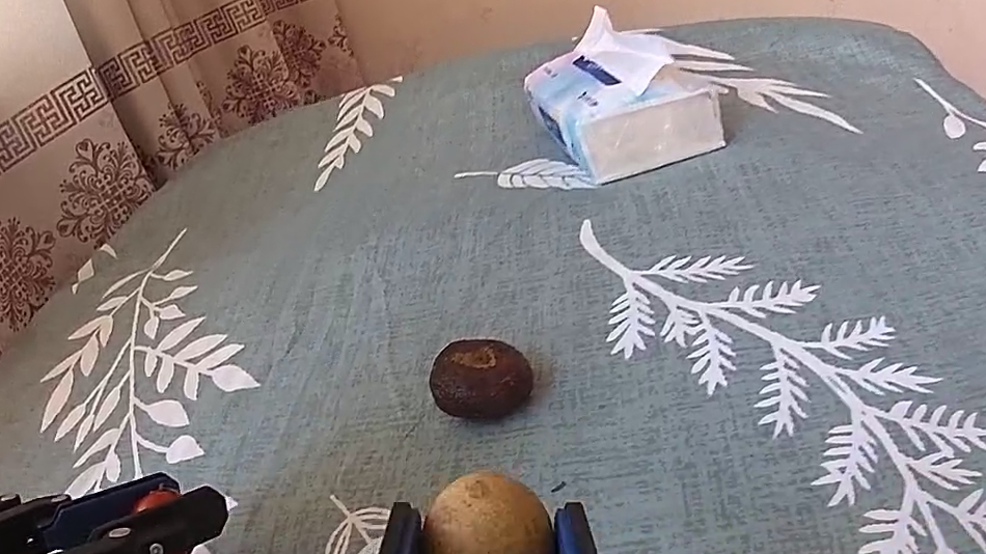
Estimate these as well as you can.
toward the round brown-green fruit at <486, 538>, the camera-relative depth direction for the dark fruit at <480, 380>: closer
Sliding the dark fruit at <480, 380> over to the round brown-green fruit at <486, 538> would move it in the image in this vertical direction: down.
